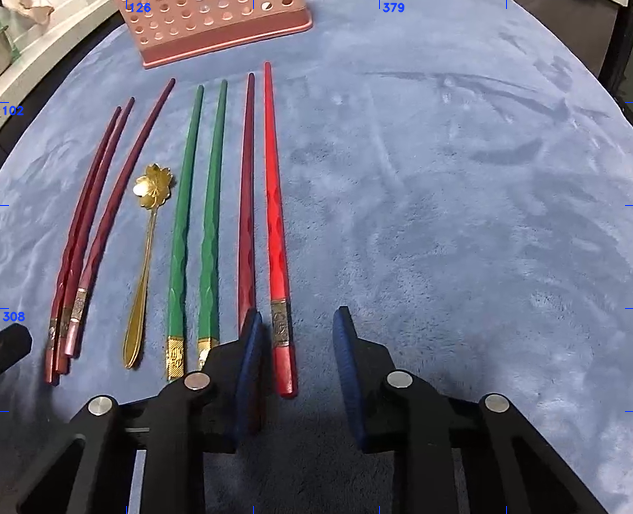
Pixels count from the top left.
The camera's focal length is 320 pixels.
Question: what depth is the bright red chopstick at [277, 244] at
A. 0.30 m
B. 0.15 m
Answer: B.

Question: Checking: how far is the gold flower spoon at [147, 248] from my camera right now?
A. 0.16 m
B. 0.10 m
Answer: A.

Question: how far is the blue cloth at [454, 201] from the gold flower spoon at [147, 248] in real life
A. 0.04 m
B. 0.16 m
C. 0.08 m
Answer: B.

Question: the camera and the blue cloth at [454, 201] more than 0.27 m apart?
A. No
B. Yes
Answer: A.

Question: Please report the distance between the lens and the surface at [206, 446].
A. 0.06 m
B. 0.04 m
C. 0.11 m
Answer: A.

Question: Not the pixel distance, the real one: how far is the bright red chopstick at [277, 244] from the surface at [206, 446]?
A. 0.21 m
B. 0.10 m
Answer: B.

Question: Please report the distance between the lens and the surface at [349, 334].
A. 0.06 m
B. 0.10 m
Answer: B.

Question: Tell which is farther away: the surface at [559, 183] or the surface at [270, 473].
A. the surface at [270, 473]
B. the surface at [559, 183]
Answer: B.

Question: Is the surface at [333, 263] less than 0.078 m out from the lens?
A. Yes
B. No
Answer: B.

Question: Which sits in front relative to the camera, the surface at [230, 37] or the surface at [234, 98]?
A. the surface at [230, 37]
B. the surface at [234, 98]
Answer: B.

